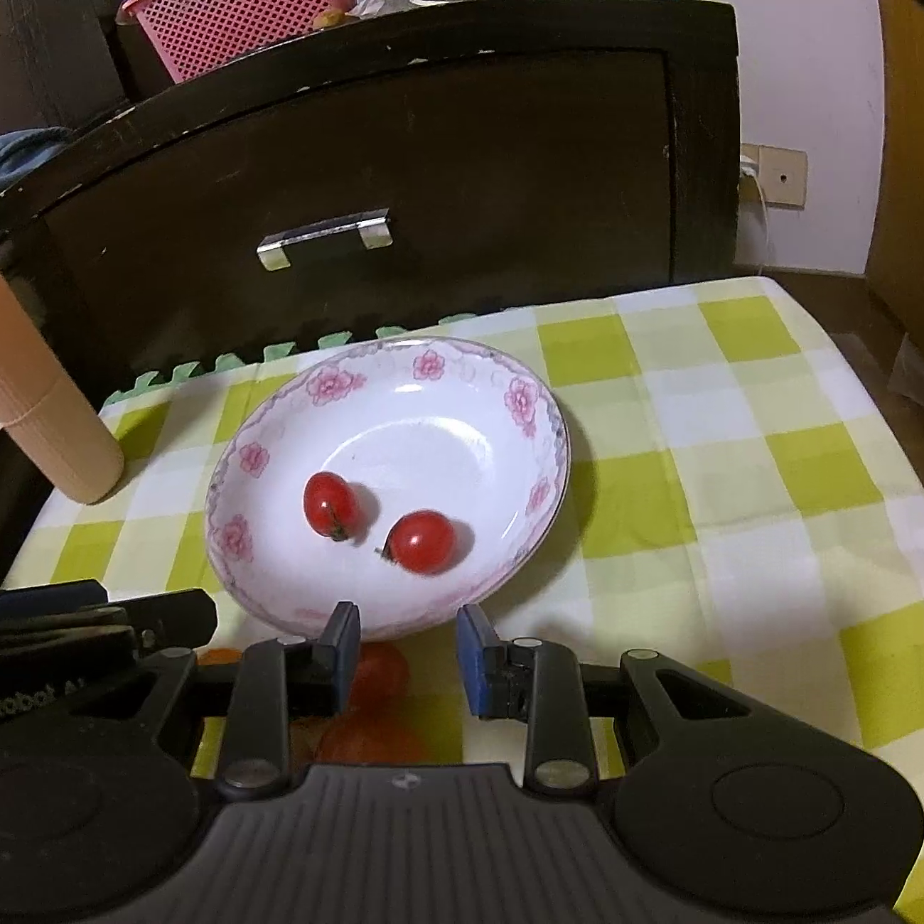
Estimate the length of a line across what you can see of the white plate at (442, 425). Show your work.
True size: about 17.6 cm
Opposite edges: (221, 580), (554, 399)
Apparent size = sqrt((554 - 221)^2 + (580 - 399)^2) = 379 px
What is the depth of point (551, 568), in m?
0.227
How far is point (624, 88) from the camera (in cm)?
21.2
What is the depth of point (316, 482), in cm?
25.4
